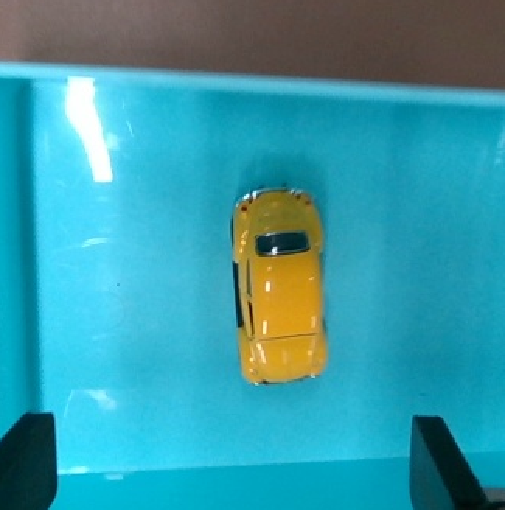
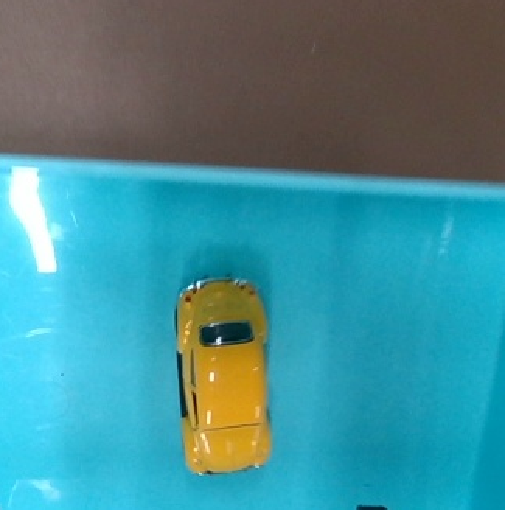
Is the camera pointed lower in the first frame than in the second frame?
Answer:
yes
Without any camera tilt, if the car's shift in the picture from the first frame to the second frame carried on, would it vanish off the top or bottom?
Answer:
bottom
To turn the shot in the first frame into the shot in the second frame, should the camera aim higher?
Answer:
yes
